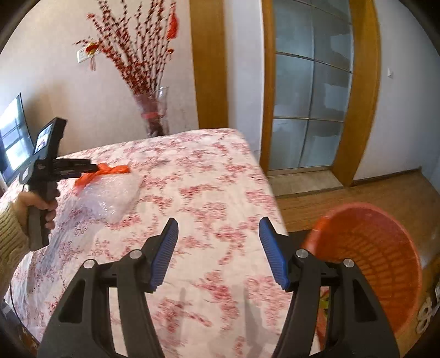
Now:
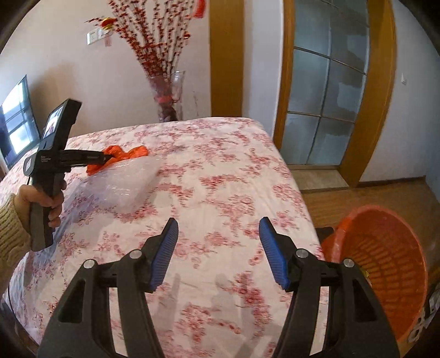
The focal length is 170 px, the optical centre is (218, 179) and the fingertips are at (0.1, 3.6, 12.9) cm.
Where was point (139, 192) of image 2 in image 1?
[126, 204]
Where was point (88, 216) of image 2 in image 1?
[83, 226]
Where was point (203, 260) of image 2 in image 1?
[178, 261]
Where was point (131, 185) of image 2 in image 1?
[119, 197]
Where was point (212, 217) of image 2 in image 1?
[187, 223]
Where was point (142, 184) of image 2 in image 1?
[129, 196]
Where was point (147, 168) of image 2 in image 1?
[134, 182]
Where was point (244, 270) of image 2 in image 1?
[214, 269]
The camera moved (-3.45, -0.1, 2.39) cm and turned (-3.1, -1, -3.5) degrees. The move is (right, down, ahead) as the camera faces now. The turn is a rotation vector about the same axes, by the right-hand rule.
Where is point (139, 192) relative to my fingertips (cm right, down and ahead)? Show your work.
In image 1: (126, 204)
Lens distortion: too large to triangulate
Estimated depth ≈ 23.3 cm
Right of the camera ≈ -11.9 cm
Down from the camera ≈ 1.9 cm
From the fingertips = (right, down, depth) - fingertips = (-11.9, 1.9, 23.3) - (0.1, 3.6, 12.9) = (-12.0, -1.7, 10.4) cm
Between the fingers? no
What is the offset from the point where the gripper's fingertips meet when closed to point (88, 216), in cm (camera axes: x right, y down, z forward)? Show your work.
In image 1: (83, 226)
Lens distortion: too large to triangulate
Estimated depth ≈ 20.0 cm
Right of the camera ≈ -20.1 cm
Down from the camera ≈ 5.7 cm
From the fingertips = (right, down, depth) - fingertips = (-20.1, 5.7, 20.0) - (0.1, 3.6, 12.9) = (-20.2, 2.1, 7.1) cm
Between the fingers? no
